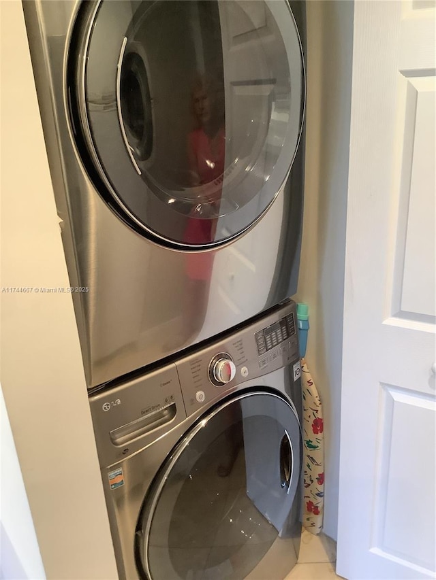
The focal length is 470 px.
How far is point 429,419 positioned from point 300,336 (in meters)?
0.42

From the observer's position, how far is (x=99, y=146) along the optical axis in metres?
0.74

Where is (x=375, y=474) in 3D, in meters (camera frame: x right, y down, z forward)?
(0.43, 0.51, 1.27)

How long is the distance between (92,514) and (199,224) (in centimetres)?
57

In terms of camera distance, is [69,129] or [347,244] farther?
[347,244]

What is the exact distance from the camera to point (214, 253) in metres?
0.97

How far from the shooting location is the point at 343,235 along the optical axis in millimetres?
1263

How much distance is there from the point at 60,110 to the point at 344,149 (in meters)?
0.75

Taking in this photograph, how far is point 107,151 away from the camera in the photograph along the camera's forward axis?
74cm

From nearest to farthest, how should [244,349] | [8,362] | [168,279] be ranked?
[8,362], [168,279], [244,349]

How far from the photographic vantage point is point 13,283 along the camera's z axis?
66 cm

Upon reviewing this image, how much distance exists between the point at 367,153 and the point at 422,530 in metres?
0.99

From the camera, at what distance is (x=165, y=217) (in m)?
0.85

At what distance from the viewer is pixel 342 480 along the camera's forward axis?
4.39ft

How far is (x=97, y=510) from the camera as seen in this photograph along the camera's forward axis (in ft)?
2.77

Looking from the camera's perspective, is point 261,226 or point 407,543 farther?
point 407,543

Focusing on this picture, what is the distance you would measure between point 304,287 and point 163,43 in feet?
2.65

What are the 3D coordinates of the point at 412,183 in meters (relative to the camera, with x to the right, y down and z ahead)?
(0.42, -0.23, 1.02)

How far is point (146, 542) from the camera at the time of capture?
3.25 ft

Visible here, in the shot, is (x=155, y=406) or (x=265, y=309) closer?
(x=155, y=406)

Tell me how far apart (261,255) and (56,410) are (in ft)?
1.84

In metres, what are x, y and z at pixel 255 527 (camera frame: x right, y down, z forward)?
(0.10, 0.65, 1.28)

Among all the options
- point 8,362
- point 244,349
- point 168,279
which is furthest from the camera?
point 244,349
